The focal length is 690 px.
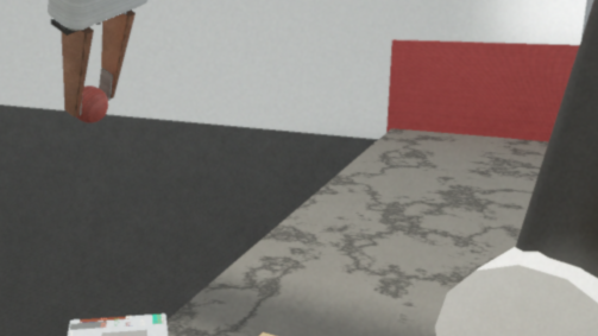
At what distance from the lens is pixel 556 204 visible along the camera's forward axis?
381 millimetres

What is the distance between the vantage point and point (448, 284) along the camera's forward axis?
0.903 m

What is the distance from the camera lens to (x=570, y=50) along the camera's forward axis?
160.5 centimetres

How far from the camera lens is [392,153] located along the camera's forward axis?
153.7cm

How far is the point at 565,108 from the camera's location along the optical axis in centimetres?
38.2

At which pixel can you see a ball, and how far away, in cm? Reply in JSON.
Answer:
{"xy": [93, 105], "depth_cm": 70.0}
